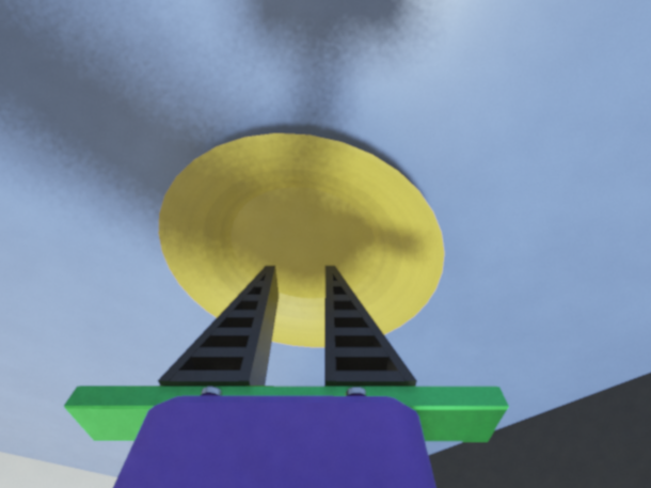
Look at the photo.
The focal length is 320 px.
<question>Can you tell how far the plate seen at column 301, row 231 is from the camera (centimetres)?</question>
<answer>It's about 17 centimetres away.</answer>
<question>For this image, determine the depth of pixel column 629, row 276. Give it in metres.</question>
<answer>Its depth is about 0.18 metres.</answer>
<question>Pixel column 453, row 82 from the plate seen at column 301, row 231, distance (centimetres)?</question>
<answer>It comes to 10 centimetres.</answer>
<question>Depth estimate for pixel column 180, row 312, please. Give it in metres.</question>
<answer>About 0.24 metres.</answer>
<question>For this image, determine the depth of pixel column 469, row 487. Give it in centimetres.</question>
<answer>I'd say 33 centimetres.</answer>
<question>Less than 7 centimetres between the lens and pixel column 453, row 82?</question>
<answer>no</answer>
